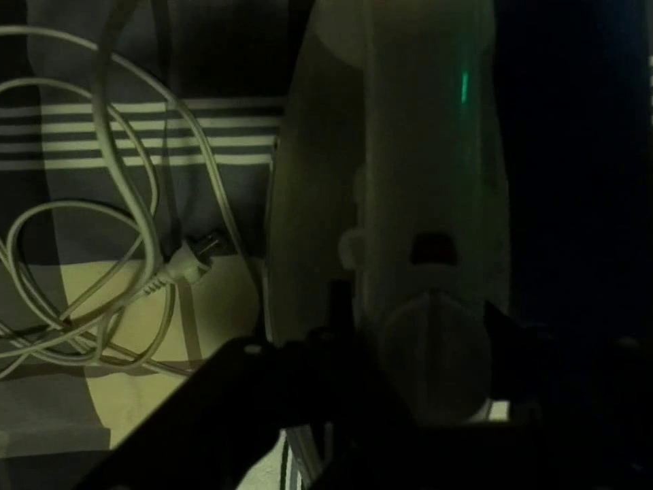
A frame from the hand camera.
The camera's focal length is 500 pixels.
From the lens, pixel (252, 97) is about 27.9 cm away.
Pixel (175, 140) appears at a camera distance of 29.0 cm.
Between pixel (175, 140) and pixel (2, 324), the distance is 17.5 cm.
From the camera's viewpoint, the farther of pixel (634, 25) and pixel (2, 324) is pixel (2, 324).
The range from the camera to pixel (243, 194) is 29.4 cm.
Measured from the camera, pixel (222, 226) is 30.2 cm away.
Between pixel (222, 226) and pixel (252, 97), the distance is 7.8 cm.
